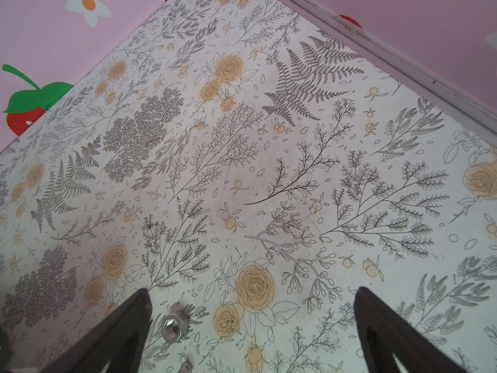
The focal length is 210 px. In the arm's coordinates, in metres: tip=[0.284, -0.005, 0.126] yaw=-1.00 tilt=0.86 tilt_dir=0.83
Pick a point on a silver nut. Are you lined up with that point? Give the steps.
Silver nut: pixel (176, 323)
Spot straight below the gripper: (288, 284)
Offset right in the picture ~ -0.117 m
Offset up in the picture ~ -0.038 m
Picture right, in the arm's axes = (cos(yaw), sin(yaw)) = (cos(-1.00), sin(-1.00)) = (0.540, -0.841)
Picture up, in the arm's axes = (-sin(yaw), cos(yaw)) = (0.841, 0.540)
Move = offset right * picture right + offset up * picture up = -0.117 * (0.540, -0.841) + (-0.038) * (0.841, 0.540) = (-0.095, 0.078) m
New position = tip + move = (0.284, -0.005) + (-0.095, 0.078) = (0.189, 0.073) m
Distance to move = sqrt((-0.095)**2 + 0.078**2) = 0.123 m
Lined up (within 0.02 m)? 0.123 >= 0.02, so no
